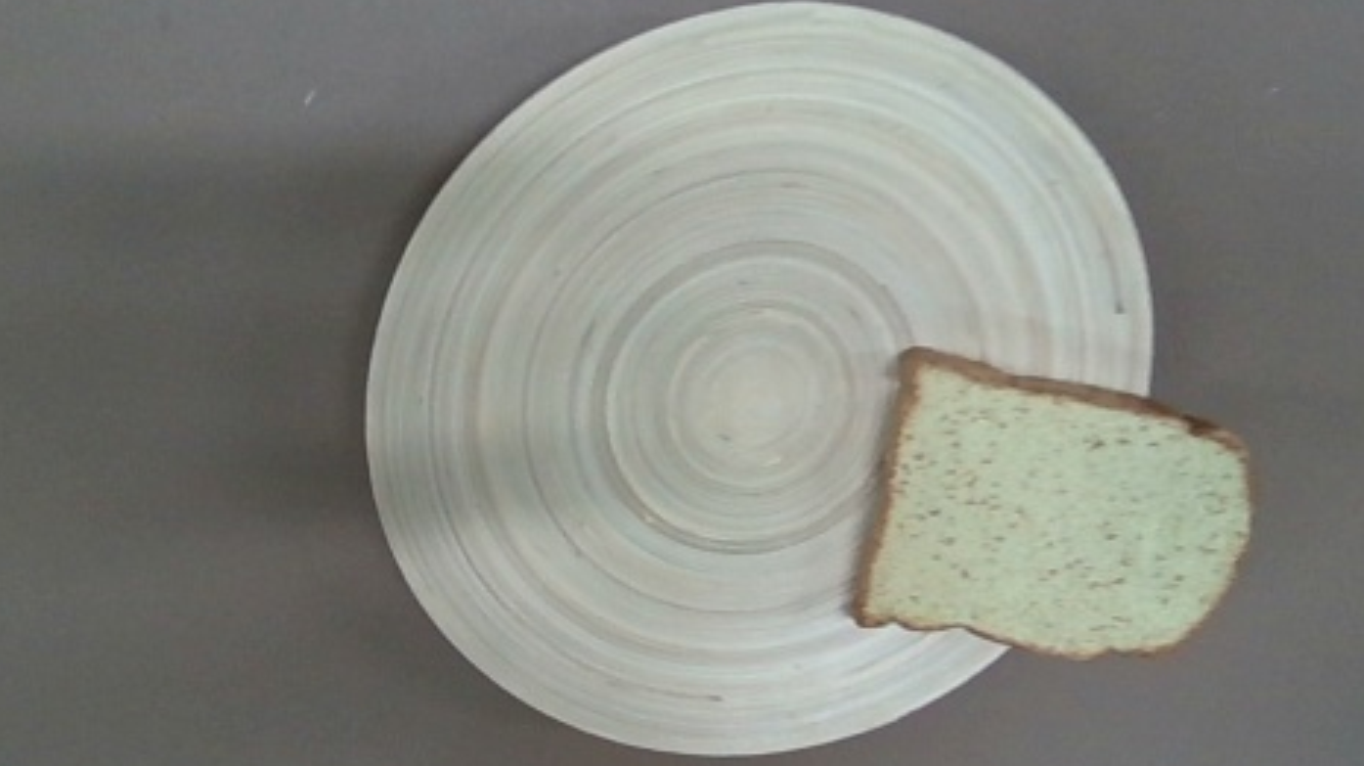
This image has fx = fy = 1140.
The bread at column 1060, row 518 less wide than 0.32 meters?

yes

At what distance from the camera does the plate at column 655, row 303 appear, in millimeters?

426 millimeters

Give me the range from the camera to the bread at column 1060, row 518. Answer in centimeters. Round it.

44 centimeters

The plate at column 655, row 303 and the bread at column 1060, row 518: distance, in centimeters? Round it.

18 centimeters

